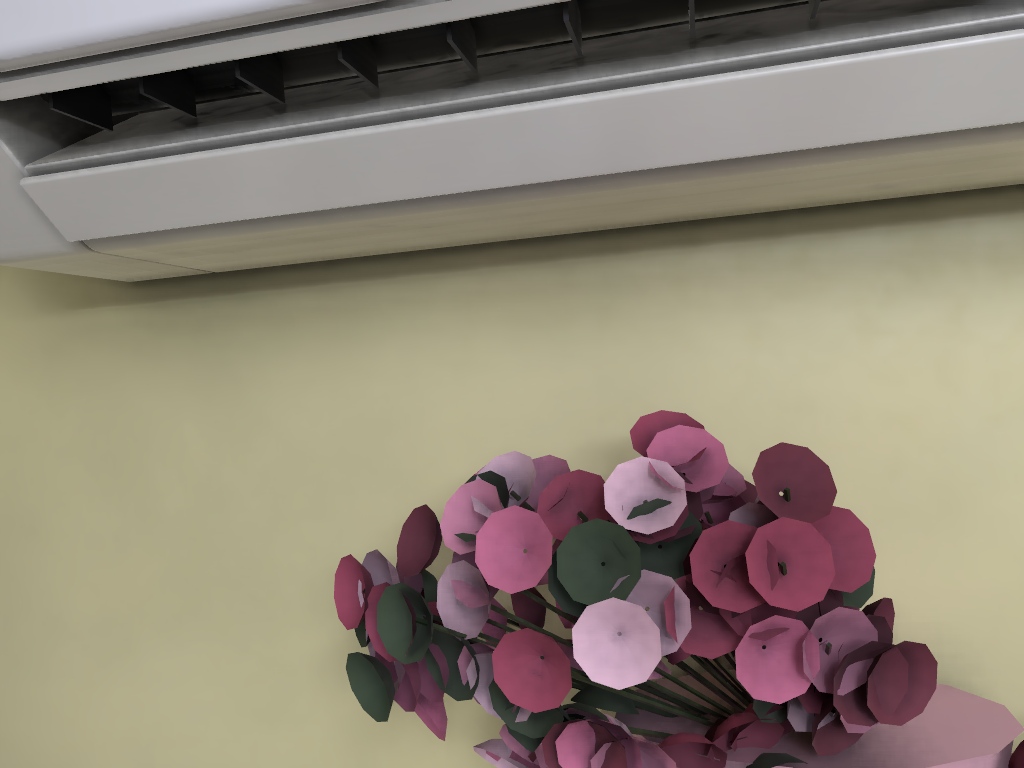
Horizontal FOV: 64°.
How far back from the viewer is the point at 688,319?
1.626ft

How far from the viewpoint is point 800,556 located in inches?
13.55

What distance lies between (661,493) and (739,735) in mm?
125

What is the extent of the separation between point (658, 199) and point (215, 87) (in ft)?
0.767

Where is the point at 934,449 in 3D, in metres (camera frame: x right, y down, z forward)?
(0.241, 0.037, 0.467)

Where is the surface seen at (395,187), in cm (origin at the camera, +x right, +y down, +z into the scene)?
(-5.5, -9.3, 38.6)

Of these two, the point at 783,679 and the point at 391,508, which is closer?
the point at 783,679

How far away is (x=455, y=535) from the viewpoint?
40.0cm

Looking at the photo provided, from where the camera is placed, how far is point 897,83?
32.2 centimetres

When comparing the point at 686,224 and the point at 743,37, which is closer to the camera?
the point at 743,37

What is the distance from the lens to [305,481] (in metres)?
0.558

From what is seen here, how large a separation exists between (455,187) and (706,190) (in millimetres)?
126

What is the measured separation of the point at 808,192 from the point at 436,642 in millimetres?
301

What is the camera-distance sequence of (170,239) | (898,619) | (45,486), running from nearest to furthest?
(170,239) → (898,619) → (45,486)

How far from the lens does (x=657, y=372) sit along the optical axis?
50.1 cm

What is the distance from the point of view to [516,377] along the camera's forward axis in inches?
20.53

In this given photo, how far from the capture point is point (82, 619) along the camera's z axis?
60.3 centimetres

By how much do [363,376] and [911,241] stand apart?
1.132 ft

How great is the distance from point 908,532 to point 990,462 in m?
0.059

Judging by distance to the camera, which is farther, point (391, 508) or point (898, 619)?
point (391, 508)

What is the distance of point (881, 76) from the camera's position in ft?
1.050

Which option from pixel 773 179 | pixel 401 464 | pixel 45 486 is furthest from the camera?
pixel 45 486

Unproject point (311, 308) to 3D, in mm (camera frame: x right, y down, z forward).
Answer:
(-136, -51, 553)
